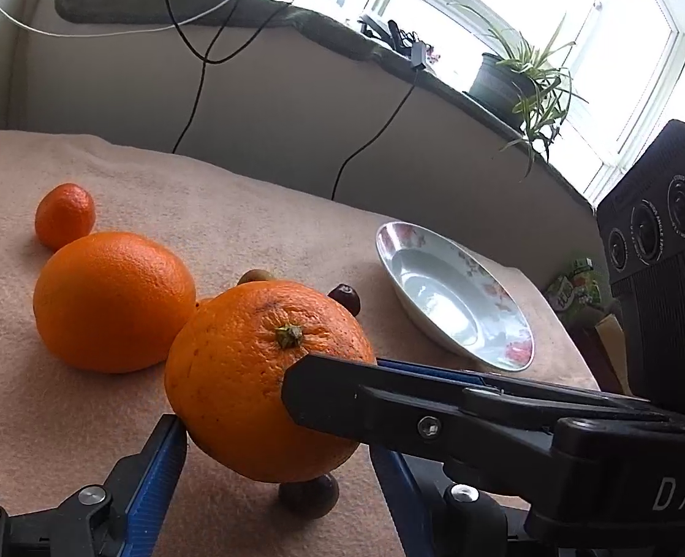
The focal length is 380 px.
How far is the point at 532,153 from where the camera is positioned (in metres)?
0.491

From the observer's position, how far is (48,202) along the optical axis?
0.549ft

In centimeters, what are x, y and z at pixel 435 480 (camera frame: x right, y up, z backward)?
(2.5, -4.8, -8.2)

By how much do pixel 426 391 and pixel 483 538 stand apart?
0.036m

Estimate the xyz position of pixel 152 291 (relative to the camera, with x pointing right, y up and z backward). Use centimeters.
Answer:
(-7.5, -0.4, -13.6)

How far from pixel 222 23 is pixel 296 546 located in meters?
0.506

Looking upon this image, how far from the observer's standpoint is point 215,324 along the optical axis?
0.109 metres

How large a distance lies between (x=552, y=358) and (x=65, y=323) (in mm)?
478

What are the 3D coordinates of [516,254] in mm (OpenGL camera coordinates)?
(401, 63, -802)

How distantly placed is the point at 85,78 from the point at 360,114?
37.6cm

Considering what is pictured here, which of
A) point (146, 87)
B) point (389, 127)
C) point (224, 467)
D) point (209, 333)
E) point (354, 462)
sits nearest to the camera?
point (209, 333)

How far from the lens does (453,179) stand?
623 mm

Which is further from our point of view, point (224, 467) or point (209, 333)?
point (224, 467)

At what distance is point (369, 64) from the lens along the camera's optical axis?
461 millimetres

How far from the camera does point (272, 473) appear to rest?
100 millimetres

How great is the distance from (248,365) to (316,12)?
47.9 centimetres

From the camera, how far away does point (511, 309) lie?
1.193 ft

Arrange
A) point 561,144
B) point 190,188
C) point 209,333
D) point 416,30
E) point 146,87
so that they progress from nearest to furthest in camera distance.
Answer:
1. point 209,333
2. point 190,188
3. point 146,87
4. point 416,30
5. point 561,144

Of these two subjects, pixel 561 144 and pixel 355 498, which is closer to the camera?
pixel 355 498

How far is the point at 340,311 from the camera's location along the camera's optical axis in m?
0.126

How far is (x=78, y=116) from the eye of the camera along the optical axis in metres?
0.376

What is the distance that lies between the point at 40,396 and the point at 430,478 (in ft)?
0.502
